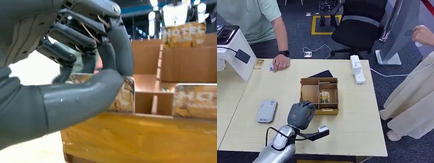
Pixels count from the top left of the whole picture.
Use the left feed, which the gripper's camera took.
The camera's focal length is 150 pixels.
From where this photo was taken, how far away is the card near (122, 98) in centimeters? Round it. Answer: Estimated at 12 centimeters.
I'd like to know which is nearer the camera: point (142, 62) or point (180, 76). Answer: Point (180, 76) is closest.
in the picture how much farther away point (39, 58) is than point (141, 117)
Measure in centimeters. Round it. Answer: By about 46 centimeters.
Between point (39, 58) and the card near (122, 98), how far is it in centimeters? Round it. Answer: roughly 55 centimeters
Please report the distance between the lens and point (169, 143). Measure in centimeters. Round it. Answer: 12 centimeters or so.
